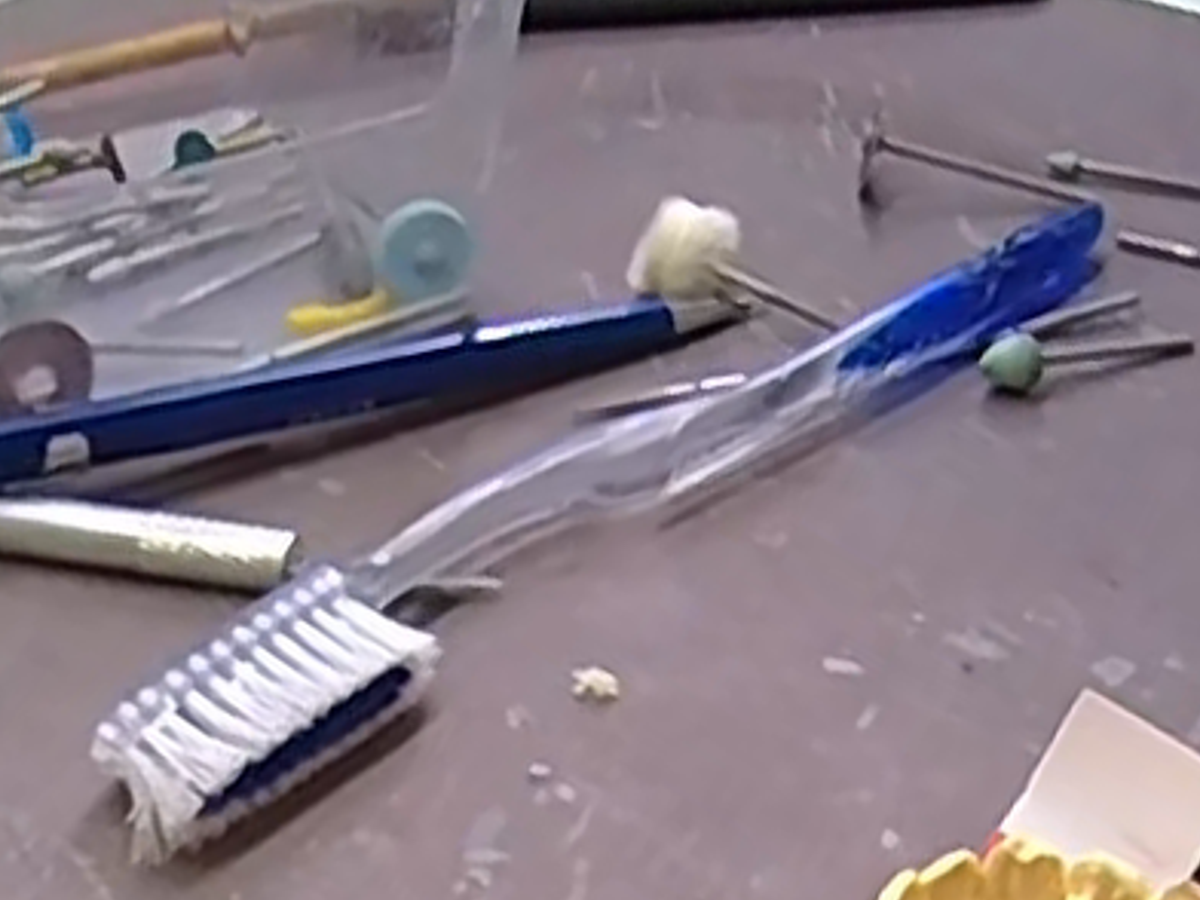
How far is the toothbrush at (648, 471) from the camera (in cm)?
26.5
